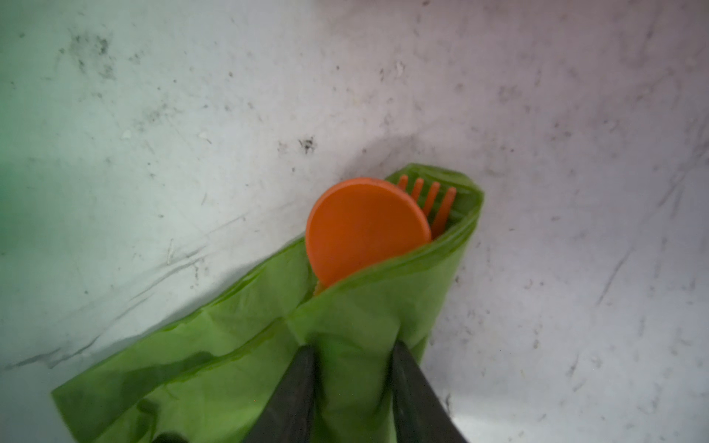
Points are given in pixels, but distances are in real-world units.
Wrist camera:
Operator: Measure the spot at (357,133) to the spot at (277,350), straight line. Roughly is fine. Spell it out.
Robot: Eight centimetres.
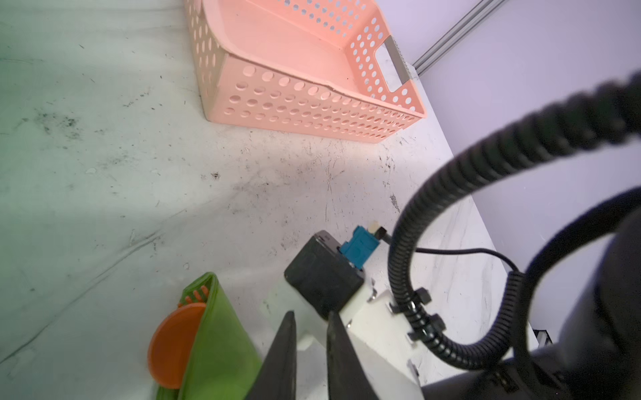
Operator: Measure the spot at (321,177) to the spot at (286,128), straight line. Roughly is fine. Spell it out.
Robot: Seven centimetres.
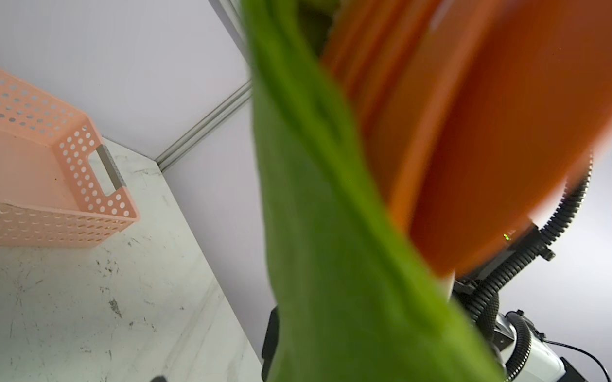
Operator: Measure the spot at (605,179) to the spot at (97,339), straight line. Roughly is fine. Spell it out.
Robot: Ninety-eight centimetres.
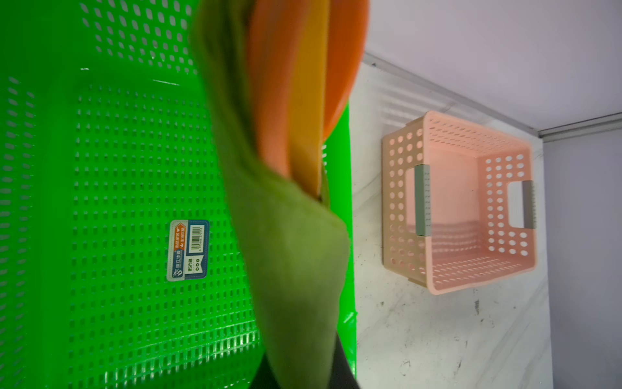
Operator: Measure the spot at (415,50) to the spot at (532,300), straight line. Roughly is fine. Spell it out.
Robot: Sixty-three centimetres.
